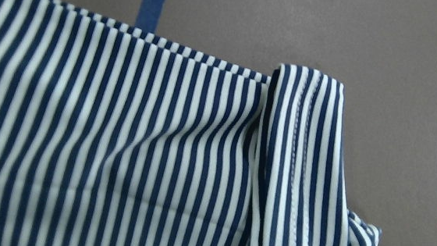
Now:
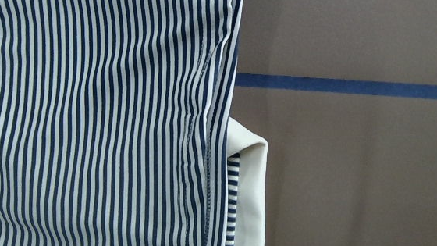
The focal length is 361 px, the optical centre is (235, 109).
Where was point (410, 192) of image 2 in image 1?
out of view
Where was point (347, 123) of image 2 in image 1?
out of view
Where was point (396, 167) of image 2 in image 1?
out of view
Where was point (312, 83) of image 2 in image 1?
out of view
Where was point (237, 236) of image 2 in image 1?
out of view
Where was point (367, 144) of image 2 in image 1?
out of view
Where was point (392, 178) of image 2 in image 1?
out of view
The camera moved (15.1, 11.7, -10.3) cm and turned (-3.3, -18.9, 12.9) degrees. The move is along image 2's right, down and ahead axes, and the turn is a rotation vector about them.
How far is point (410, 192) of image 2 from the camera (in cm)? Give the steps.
In image 1: out of view, so can't triangulate
Depth by eye ≈ 25.1 cm
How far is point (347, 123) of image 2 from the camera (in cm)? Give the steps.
In image 1: out of view, so can't triangulate
Depth by eye ≈ 25.6 cm
